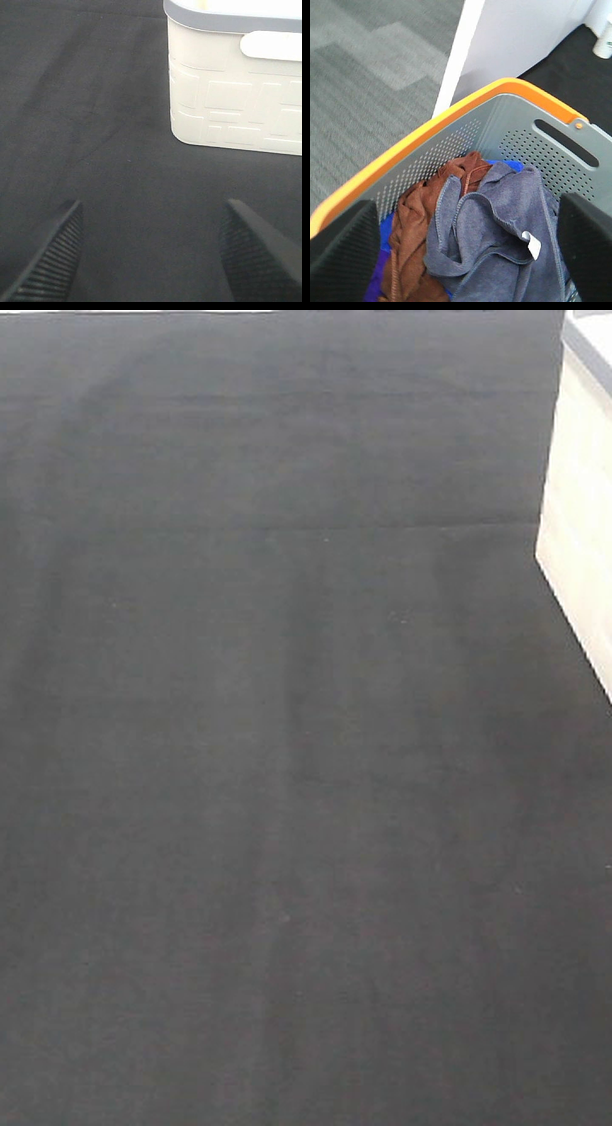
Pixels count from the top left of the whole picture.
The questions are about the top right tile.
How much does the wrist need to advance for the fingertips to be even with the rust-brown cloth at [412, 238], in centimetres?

21.5 centimetres in the pointing direction.

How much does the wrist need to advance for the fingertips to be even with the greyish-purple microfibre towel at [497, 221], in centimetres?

21.5 centimetres in the pointing direction.

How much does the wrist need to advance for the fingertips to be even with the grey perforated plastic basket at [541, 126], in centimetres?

37.9 centimetres in the pointing direction.

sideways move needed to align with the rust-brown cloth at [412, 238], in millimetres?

It's 61 millimetres left.

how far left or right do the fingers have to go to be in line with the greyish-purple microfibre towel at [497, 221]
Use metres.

Roughly 0.043 metres right.

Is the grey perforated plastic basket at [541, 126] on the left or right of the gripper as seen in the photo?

I'd say right.

